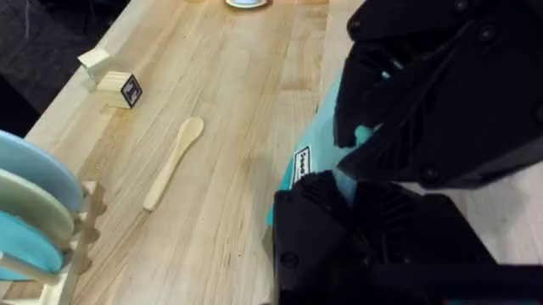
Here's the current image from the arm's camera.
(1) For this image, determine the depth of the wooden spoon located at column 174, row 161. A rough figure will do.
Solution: about 31 centimetres
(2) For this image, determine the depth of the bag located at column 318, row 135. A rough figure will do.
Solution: about 19 centimetres
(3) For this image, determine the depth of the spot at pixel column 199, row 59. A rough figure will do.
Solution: about 40 centimetres
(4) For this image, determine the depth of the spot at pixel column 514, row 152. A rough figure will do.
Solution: about 11 centimetres
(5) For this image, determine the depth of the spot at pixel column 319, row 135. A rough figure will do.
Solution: about 19 centimetres
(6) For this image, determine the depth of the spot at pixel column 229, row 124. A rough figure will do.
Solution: about 33 centimetres
